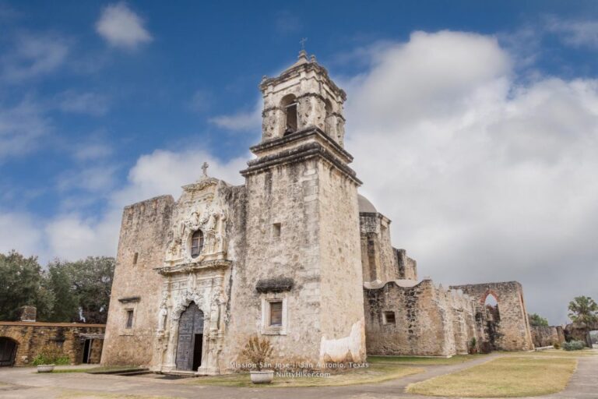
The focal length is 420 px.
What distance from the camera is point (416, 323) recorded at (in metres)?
19.7

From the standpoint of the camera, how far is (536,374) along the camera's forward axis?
39.3ft

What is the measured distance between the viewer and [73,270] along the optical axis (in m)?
32.7

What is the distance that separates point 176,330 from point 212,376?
3154 millimetres

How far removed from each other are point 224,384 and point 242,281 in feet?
14.7

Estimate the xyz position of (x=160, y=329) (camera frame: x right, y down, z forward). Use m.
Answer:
(-5.50, 5.16, 16.62)

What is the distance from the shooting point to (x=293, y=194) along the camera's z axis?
15.2m

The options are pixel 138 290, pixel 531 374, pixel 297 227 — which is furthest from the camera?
pixel 138 290

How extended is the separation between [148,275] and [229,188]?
5623mm

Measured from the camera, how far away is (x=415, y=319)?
1970cm

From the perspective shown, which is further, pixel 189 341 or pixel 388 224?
pixel 388 224

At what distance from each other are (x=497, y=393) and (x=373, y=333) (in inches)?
489

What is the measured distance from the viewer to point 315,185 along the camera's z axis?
14.8m

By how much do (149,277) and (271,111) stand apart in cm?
908

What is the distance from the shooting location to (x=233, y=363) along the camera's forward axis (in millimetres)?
14648

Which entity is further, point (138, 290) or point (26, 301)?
point (26, 301)

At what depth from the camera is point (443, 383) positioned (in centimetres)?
1024

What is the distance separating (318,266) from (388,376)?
12.7 ft

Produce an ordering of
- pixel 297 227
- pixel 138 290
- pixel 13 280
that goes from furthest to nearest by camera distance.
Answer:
pixel 13 280
pixel 138 290
pixel 297 227

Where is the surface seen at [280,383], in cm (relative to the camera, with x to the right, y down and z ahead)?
(-49, 493, 1123)

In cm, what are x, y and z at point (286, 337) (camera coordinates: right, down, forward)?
(-39, 451, 1364)

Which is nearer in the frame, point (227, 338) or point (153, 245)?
point (227, 338)

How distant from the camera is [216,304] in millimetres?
15539
